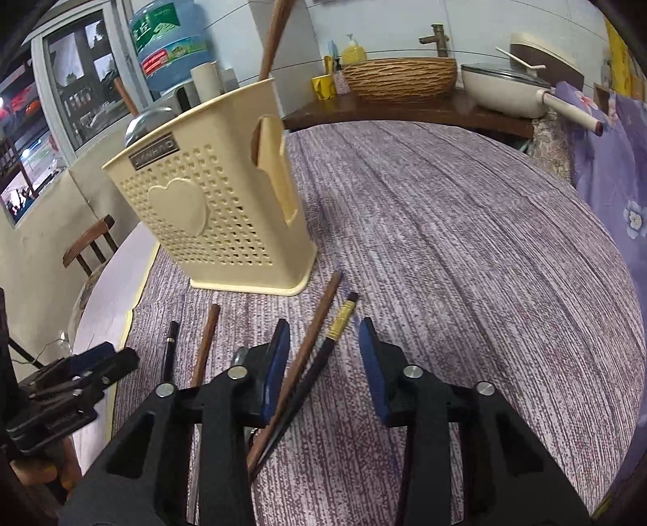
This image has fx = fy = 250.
> nearer the camera? point column 356, row 358 or point column 509, row 149
point column 356, row 358
> nearer the camera? point column 295, row 362 or point column 362, row 183
point column 295, row 362
> nearer the camera? point column 526, row 331 or point column 198, row 246
point column 526, row 331
> Say whether point column 239, row 231 is located less than 20 centimetres from the camera that shot this.
yes
> Can you measure point column 198, row 246 to point column 239, row 231 in centimetres? A rough figure will do. Digits only.
5
